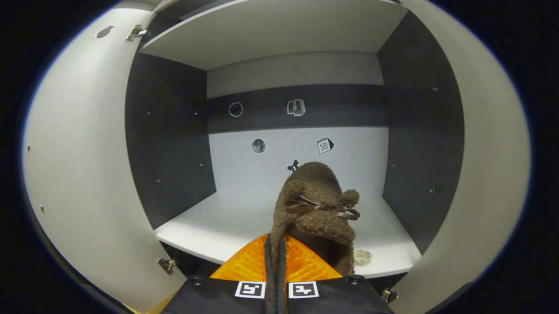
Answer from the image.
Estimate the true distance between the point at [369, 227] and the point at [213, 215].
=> approx 34.3 centimetres
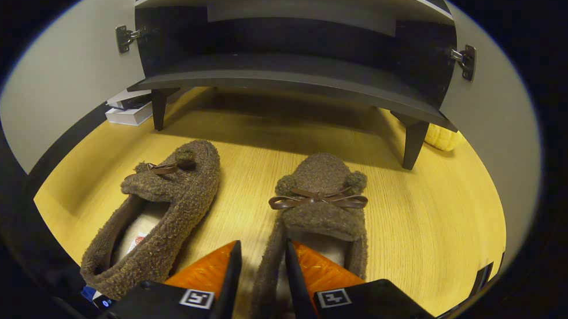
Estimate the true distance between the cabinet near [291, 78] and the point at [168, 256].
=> approx 23.2 centimetres
